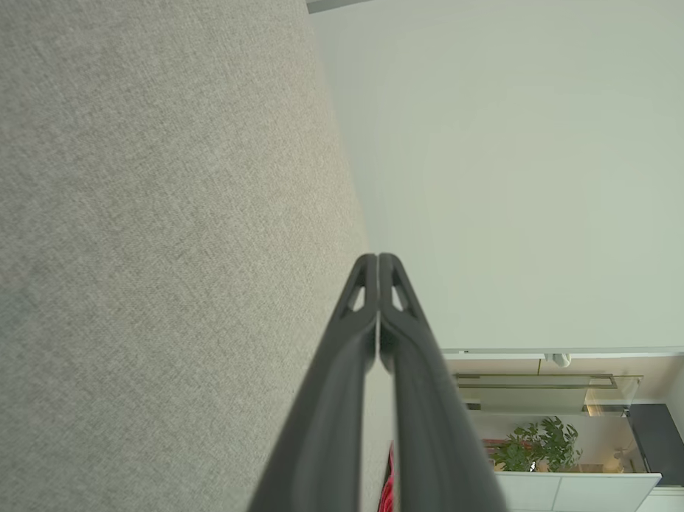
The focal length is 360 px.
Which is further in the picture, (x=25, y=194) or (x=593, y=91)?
(x=593, y=91)

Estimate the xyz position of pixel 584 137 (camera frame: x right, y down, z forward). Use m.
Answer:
(0.463, -0.227, 0.644)

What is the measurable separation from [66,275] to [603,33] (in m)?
0.766

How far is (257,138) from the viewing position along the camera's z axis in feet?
0.755

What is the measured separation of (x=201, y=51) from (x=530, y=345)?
103.2 centimetres

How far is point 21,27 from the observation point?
0.117 m

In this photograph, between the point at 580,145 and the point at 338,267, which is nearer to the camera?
the point at 338,267

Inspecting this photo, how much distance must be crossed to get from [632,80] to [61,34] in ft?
2.558

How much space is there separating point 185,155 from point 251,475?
0.621 ft

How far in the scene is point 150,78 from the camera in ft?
0.528

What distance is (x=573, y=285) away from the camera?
825mm

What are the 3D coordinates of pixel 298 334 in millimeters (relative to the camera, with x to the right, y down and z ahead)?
(-31, 58, 268)

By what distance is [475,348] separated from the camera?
3.309ft

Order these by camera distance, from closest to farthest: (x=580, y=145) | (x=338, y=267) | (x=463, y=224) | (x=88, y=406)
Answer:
(x=88, y=406) < (x=338, y=267) < (x=580, y=145) < (x=463, y=224)

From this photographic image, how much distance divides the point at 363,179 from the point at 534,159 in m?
0.355

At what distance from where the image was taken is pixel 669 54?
53.3 cm

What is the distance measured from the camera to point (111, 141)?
145 mm

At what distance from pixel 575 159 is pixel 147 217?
2.519 ft

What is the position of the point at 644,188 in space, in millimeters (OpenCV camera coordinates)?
(602, -133, 663)

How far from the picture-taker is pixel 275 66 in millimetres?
260

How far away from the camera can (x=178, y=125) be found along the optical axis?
0.570 ft

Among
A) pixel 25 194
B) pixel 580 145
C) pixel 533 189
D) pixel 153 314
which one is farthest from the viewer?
pixel 533 189

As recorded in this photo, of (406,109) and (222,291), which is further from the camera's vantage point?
(406,109)
